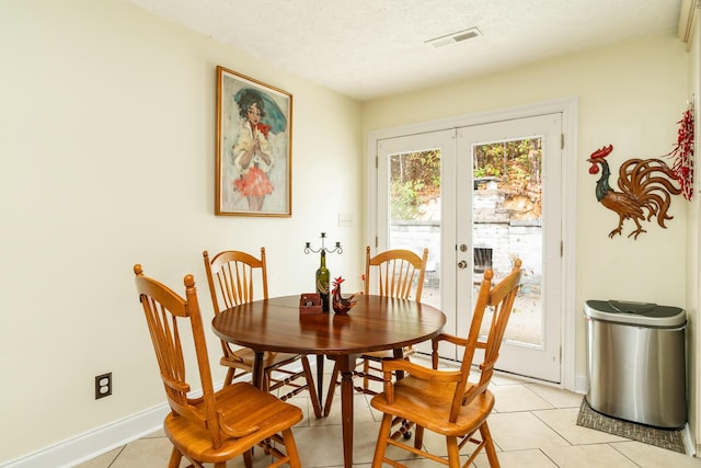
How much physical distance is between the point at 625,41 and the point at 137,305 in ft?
11.7

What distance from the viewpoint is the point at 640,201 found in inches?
105

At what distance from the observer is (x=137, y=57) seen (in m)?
2.32

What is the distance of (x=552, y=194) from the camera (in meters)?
3.03

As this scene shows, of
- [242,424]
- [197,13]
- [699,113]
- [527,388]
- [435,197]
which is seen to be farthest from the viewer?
[435,197]

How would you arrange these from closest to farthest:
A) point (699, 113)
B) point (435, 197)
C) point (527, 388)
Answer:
1. point (699, 113)
2. point (527, 388)
3. point (435, 197)

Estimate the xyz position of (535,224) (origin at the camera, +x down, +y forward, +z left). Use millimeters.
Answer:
(-77, 3117, -1435)

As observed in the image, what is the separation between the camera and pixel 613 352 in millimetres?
2449

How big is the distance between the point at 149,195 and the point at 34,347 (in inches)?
37.7

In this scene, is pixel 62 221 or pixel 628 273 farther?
pixel 628 273

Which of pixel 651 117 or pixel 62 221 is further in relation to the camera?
pixel 651 117

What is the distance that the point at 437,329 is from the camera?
71.4 inches

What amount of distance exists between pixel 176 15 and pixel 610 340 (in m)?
3.30

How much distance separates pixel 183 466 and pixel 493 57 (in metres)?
3.27

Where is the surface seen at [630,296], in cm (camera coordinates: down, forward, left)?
(42, 273, -190)

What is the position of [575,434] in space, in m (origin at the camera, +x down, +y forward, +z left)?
(1.16, 2.33, -1.31)

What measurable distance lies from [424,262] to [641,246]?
1.47 m

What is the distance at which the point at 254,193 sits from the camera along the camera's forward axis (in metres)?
2.99

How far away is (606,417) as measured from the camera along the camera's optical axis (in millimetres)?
2504

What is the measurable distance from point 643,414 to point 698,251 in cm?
106

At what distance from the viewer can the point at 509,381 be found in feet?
10.3

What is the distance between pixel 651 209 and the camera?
103 inches

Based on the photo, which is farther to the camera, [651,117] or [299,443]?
[651,117]
